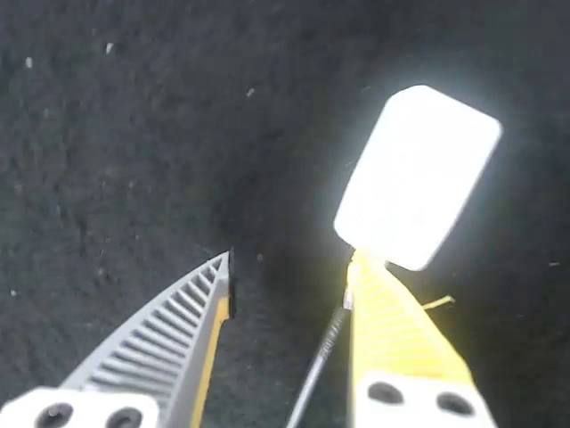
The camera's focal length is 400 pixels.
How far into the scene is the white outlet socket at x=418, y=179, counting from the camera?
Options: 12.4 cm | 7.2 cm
12.4 cm
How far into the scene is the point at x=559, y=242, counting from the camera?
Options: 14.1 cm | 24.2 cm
14.1 cm
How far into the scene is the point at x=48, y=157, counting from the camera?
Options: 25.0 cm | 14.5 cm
14.5 cm
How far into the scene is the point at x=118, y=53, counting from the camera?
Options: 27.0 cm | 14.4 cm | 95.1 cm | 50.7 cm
14.4 cm
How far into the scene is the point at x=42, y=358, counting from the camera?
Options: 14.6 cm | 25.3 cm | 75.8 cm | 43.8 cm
14.6 cm
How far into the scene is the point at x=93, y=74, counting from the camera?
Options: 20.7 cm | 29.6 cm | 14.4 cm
14.4 cm
